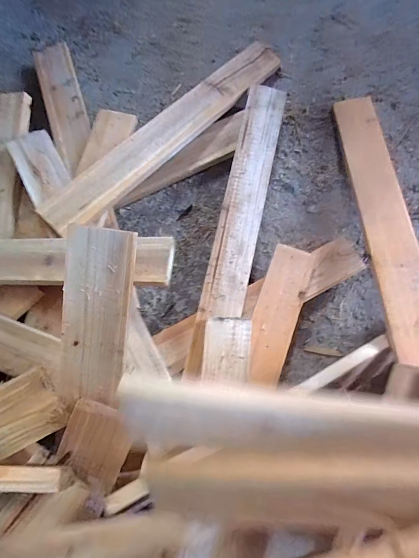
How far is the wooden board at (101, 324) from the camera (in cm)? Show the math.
Edge pixels: (103, 228), (90, 399)
Real size: about 16.4 cm
Size in pixels = sqrt((103 - 90)^2 + (399 - 228)^2) = 171 px
Focal length: about 330 px
Distance from the camera = focal length * real size / size in pixels = 330 * 16.4 / 171 = 31.6 cm
